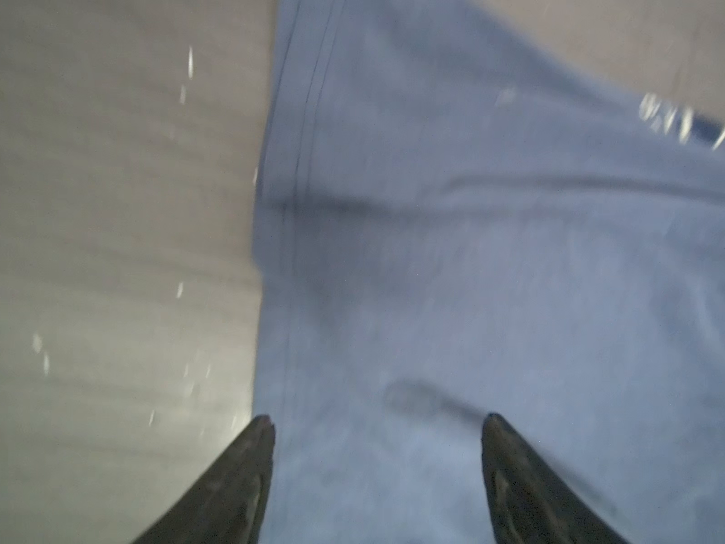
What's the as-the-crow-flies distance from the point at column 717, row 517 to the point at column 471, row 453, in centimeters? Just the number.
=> 24.6
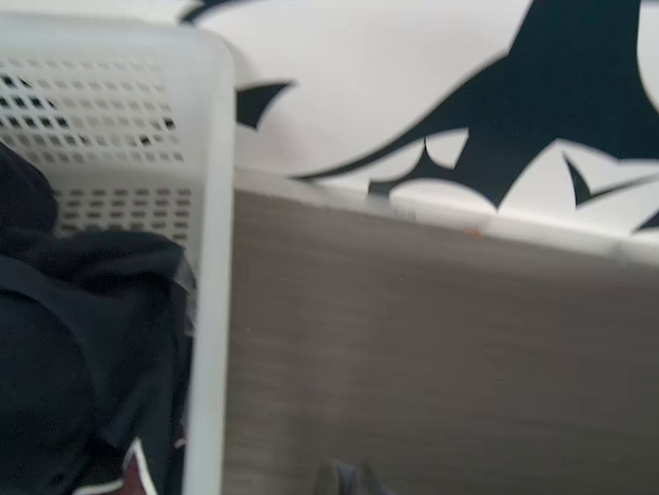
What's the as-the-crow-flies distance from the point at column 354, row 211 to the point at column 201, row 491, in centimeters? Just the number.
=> 24.1
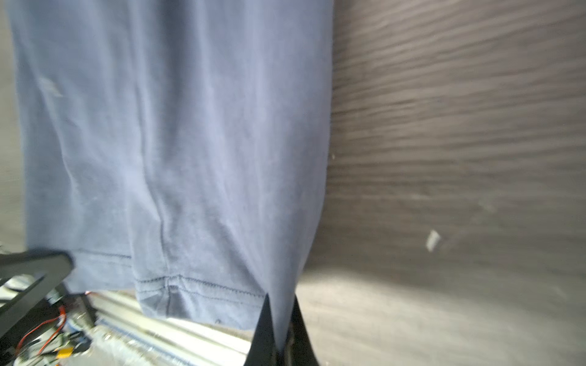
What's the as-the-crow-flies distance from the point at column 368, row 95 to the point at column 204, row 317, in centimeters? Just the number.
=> 15.7
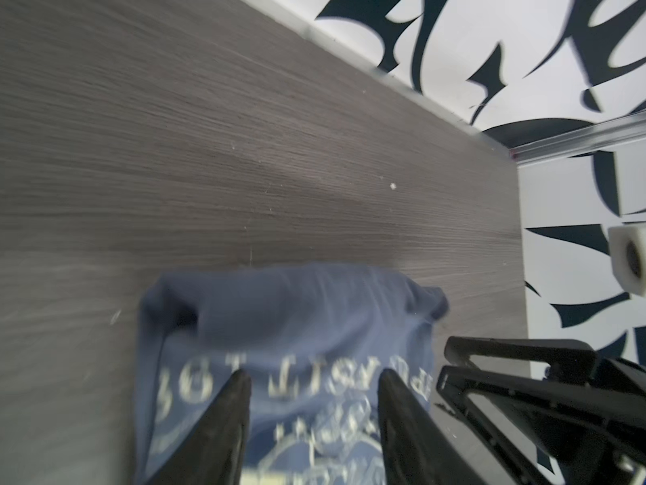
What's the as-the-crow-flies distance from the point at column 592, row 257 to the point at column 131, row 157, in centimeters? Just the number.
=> 71.1
